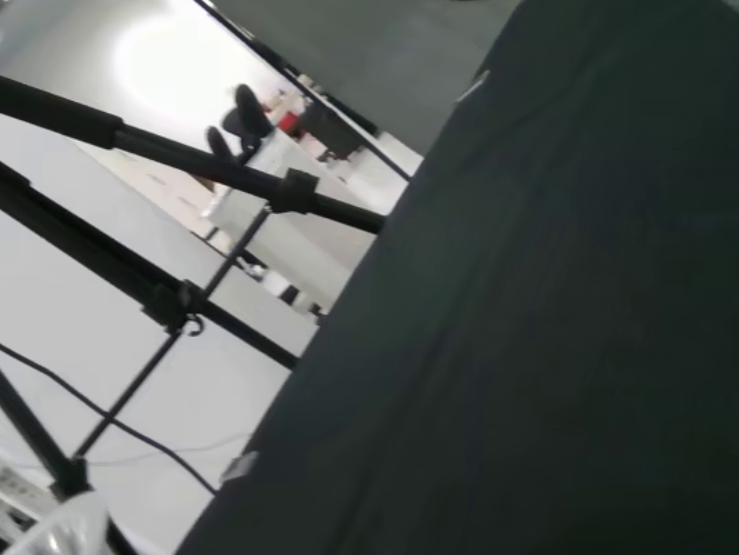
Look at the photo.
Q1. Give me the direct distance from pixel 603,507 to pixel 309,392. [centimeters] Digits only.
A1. 33.7

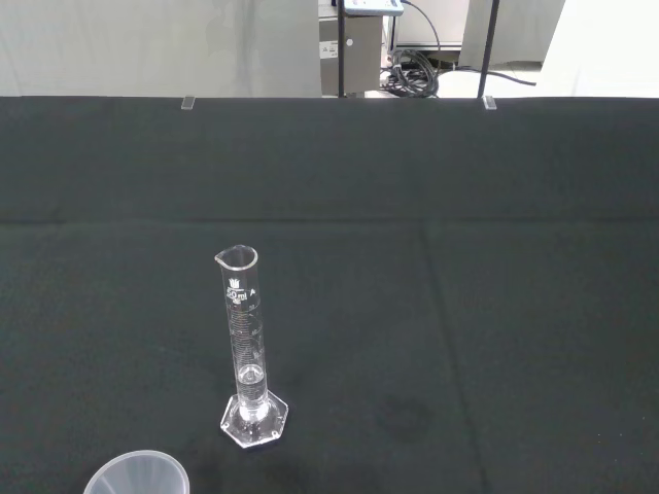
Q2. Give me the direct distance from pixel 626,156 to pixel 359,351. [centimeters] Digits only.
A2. 55.3

